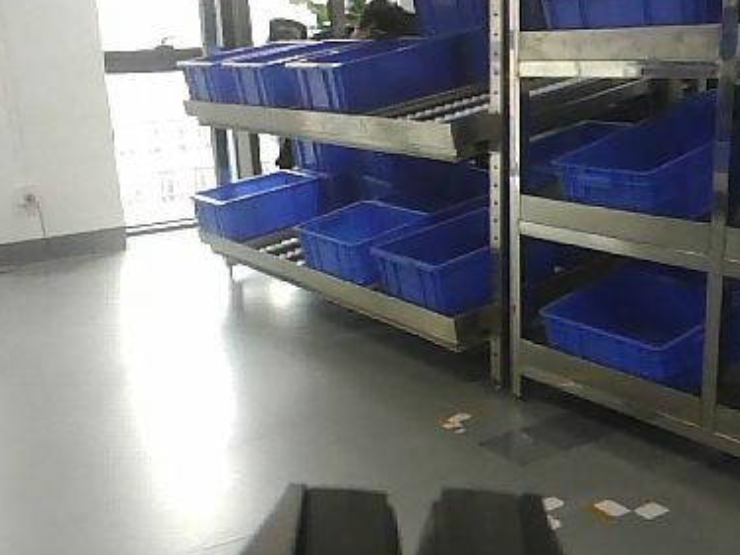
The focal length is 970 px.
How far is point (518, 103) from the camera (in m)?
2.310
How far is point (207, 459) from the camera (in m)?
2.292
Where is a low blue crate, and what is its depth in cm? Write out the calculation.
Pixel: (256, 207)
Opposite edges: (199, 221), (323, 190)
Span in the image = sqrt((323 - 199)^2 + (221 - 190)^2) = 128 px
Actual span: about 48.7 cm
Distance from the camera = focal length * actual span / span in the image = 970 * 48.7 / 128 = 369.1 cm
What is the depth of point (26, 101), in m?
4.253
